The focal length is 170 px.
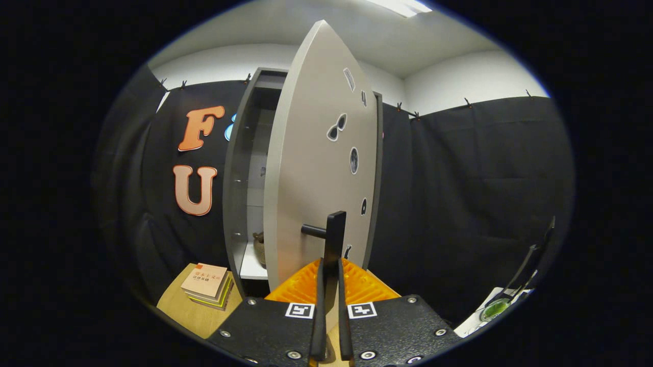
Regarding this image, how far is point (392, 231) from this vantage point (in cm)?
106.2

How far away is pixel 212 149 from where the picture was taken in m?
0.667

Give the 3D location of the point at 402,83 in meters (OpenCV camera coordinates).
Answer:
(0.895, -1.537, 1.547)

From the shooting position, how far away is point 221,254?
0.681m

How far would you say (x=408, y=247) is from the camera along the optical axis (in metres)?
1.101

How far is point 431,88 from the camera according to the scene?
124.8cm

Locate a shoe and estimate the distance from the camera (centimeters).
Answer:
(259, 248), 38.7 centimeters

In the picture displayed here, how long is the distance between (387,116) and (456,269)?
1.306m

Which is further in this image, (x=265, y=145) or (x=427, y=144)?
(x=427, y=144)

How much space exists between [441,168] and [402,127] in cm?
44.5

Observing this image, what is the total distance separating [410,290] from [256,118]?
62.61 inches

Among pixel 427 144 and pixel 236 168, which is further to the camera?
pixel 427 144

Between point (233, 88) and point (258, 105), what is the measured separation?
0.548 metres

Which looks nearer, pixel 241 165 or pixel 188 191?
pixel 241 165

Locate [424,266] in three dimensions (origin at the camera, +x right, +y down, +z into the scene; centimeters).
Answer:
(68.1, 64.0, 95.6)

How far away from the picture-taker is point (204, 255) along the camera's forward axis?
2.100 feet

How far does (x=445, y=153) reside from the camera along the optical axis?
927 millimetres

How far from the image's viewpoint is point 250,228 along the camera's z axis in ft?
1.907
